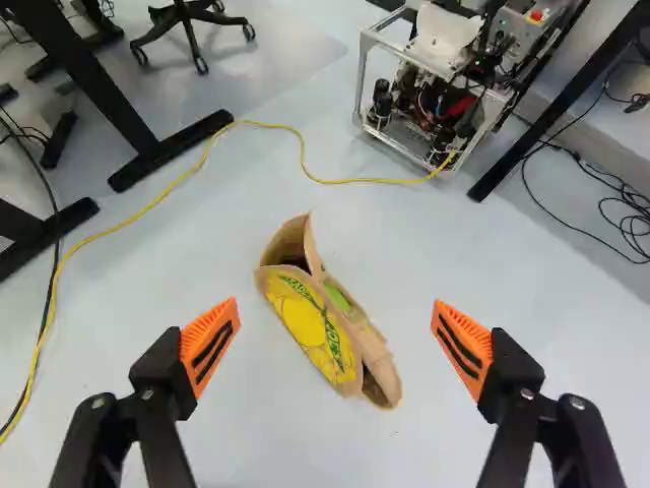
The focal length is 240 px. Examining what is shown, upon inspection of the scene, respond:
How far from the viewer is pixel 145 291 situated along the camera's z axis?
0.844 metres

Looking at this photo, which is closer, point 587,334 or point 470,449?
point 470,449

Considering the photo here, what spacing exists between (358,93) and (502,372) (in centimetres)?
109.6

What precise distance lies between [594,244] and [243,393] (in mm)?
1424

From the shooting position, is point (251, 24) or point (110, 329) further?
point (251, 24)

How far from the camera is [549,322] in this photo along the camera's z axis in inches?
32.92

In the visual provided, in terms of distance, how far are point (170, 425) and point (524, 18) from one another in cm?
106.4

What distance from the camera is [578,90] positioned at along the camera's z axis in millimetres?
717

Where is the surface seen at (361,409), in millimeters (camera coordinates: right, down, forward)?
(79, 467, 725)

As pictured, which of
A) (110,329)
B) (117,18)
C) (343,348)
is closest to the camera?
(343,348)

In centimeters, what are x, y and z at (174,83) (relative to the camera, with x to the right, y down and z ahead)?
(-84.9, -89.6, 126.1)

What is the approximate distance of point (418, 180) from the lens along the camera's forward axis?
1.034 meters

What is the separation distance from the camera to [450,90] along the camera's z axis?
82.3 centimetres

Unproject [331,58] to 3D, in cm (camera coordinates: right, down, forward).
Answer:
(-1.7, -110.6, 136.6)

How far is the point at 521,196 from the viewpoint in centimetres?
103.8

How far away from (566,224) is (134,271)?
1698 millimetres

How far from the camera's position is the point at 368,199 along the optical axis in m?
1.013

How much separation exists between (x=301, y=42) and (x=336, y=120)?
679 millimetres

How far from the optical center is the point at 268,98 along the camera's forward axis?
4.035ft

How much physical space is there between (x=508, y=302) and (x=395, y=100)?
911 mm

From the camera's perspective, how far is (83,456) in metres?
0.080

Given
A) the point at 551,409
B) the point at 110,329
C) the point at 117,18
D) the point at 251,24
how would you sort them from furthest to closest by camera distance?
the point at 117,18, the point at 251,24, the point at 110,329, the point at 551,409
